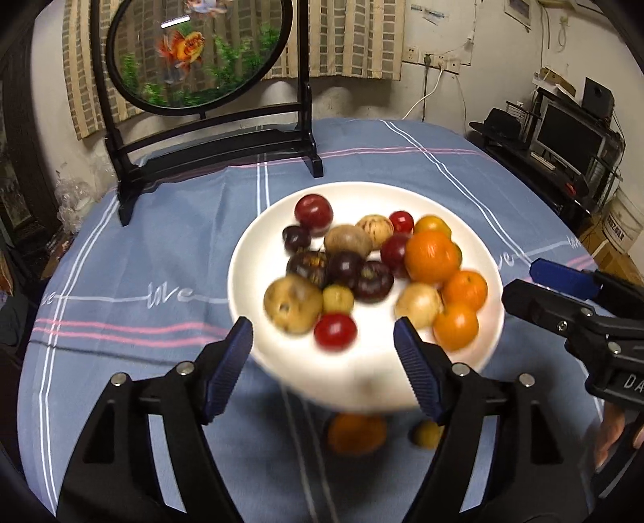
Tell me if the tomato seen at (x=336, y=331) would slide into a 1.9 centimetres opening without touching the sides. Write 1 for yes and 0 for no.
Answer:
0
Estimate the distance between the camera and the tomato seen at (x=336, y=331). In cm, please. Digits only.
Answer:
16.8
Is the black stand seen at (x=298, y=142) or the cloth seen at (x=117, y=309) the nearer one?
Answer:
cloth
